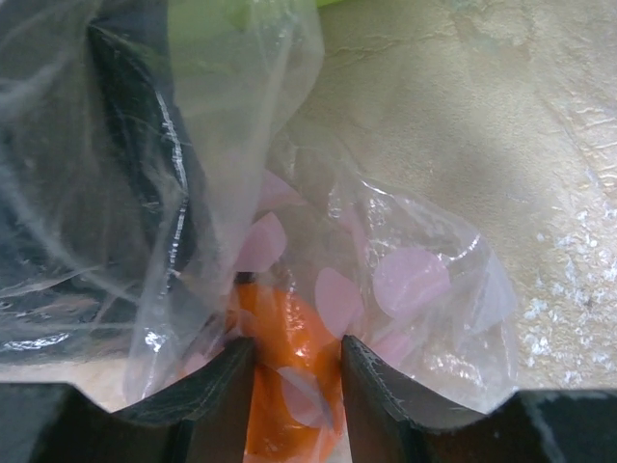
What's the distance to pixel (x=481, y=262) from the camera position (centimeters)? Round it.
17 centimeters
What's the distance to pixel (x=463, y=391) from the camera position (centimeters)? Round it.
17 centimeters
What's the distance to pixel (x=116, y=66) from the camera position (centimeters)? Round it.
10 centimeters
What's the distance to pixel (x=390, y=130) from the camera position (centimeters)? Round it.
18 centimeters
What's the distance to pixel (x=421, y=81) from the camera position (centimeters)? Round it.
17 centimeters
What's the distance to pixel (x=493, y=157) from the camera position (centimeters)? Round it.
17 centimeters
